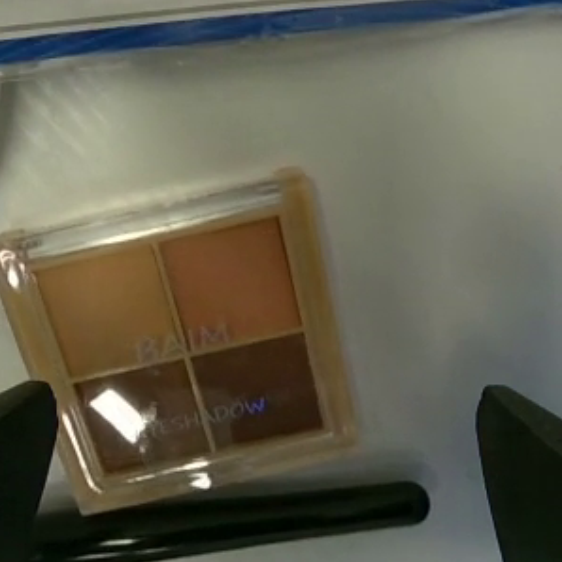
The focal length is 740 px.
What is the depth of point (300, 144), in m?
0.155
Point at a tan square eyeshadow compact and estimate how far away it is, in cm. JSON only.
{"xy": [178, 338], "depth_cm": 16.4}
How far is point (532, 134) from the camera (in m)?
0.159
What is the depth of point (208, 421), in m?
0.171
